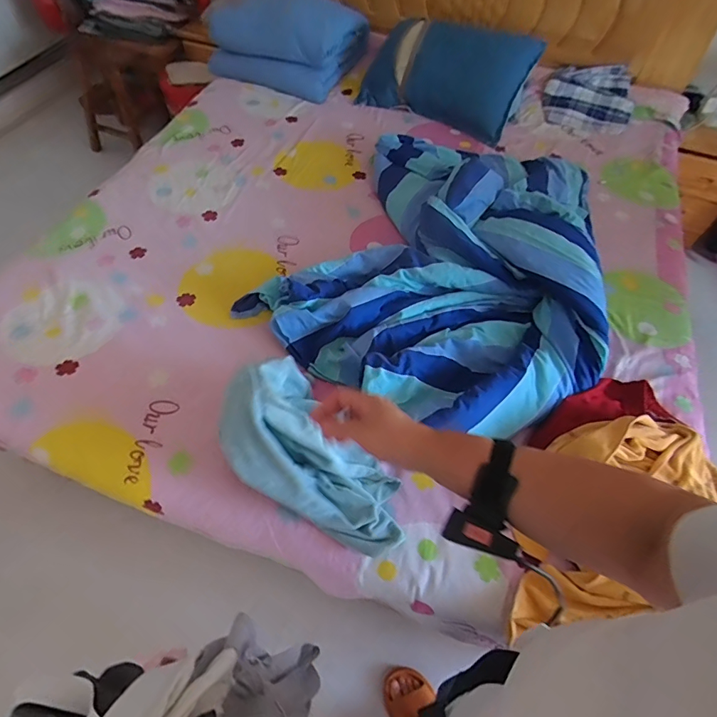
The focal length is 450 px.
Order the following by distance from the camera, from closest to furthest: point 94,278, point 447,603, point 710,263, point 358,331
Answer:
point 447,603 → point 358,331 → point 94,278 → point 710,263

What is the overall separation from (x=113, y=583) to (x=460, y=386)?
1.310 metres

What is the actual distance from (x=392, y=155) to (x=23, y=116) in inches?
72.51

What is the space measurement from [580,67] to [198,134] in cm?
161.7

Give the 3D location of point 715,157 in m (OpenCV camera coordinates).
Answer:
(1.489, -0.837, 1.854)

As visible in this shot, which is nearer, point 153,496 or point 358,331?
point 153,496

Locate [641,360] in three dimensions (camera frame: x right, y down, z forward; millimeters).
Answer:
(702, 6, 1102)

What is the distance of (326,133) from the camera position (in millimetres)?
1768

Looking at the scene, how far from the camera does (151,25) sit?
6.960 ft

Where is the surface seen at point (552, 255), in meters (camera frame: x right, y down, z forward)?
(0.482, -0.256, 1.108)

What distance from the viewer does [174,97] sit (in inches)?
85.25

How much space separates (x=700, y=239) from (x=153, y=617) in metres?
2.616

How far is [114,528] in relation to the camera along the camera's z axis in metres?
1.472

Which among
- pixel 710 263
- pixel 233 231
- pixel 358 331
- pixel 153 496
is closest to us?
pixel 153 496

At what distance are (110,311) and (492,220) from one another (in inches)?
40.78

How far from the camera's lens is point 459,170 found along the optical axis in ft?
4.238

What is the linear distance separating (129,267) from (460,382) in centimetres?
92.8

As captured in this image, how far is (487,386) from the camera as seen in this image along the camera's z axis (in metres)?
0.897

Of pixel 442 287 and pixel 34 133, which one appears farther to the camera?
pixel 34 133

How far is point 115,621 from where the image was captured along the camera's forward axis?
4.665 feet

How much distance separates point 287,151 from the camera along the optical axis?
1.646 m

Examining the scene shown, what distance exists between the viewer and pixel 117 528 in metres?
1.474

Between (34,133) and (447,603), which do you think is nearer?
(447,603)
